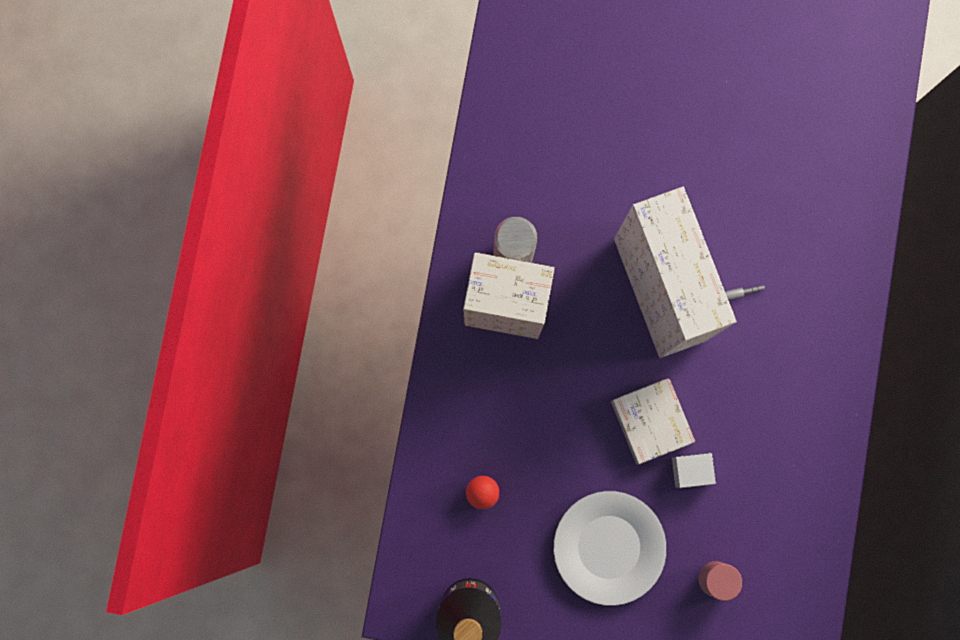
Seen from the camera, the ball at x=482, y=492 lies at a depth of 1.67 meters.
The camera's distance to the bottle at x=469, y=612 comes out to 1.47 meters.
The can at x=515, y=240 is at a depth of 1.62 meters.
